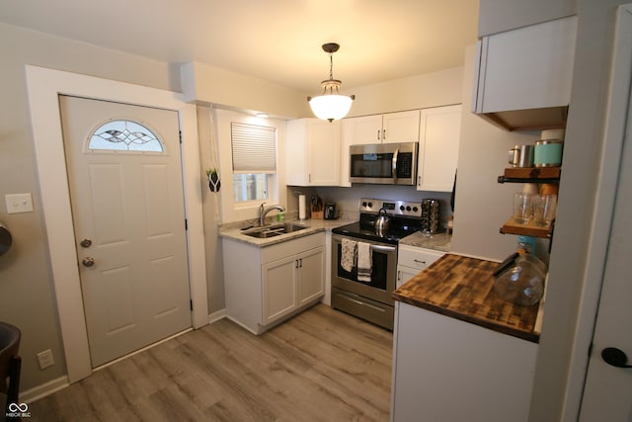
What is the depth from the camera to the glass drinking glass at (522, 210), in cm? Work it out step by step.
Edge pixels: (524, 192), (521, 223)
Actual span across the line of sight ≈ 14.8 cm
Apparent span = √((524 − 521)² + (223 − 192)²) = 31 px
Focal length ≈ 280 px
Depth = focal length × actual span ÷ apparent span = 280 × 14.8 ÷ 31 = 133.7 cm
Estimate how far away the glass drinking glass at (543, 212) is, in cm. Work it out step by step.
Edge pixels: (545, 195), (545, 226)
Actual span across the line of sight ≈ 13.9 cm
Apparent span = 226 − 195 = 31 px
Depth = focal length × actual span ÷ apparent span = 280 × 13.9 ÷ 31 = 125.5 cm
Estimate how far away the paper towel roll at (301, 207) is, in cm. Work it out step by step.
Edge pixels: (302, 194), (302, 220)
Actual span across the line of sight ≈ 32.7 cm
Apparent span = 220 − 194 = 26 px
Depth = focal length × actual span ÷ apparent span = 280 × 32.7 ÷ 26 = 352.2 cm
